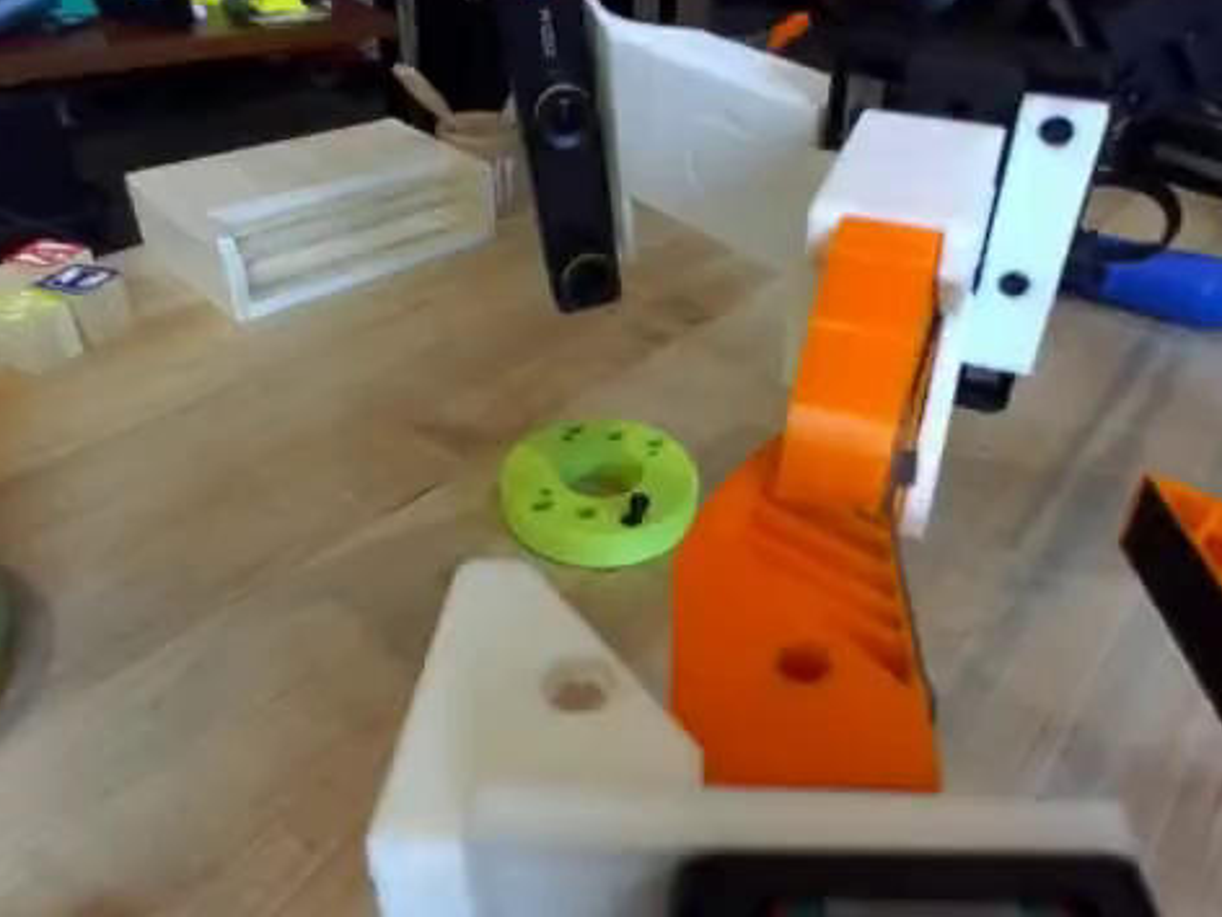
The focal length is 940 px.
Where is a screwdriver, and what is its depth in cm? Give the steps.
Location: (1184, 286)
Opposite edges: (1178, 322), (1190, 253)
Apparent size = √((1190 - 1178)² + (322 - 253)²) = 70 px
Actual size ≈ 4.5 cm
Depth = focal length · actual size / apparent size = 940 · 4.5 / 70 = 60.4 cm
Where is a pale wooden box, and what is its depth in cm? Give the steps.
Location: (280, 221)
Opposite edges: (156, 253), (490, 182)
Apparent size = √((490 - 156)² + (253 - 182)²) = 341 px
Actual size ≈ 20.7 cm
Depth = focal length · actual size / apparent size = 940 · 20.7 / 341 = 57.1 cm
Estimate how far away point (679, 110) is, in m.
0.29
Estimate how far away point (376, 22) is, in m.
1.48
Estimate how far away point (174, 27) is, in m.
1.36
